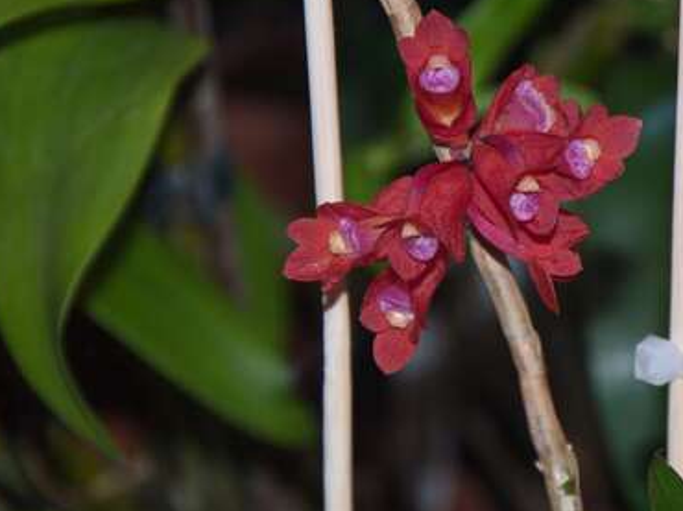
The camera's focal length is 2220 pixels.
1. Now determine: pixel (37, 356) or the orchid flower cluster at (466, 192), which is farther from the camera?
pixel (37, 356)
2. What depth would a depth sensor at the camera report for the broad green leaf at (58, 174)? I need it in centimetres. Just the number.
41.7
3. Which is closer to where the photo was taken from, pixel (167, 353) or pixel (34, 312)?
pixel (34, 312)
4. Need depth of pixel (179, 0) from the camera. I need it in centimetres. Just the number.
46.7
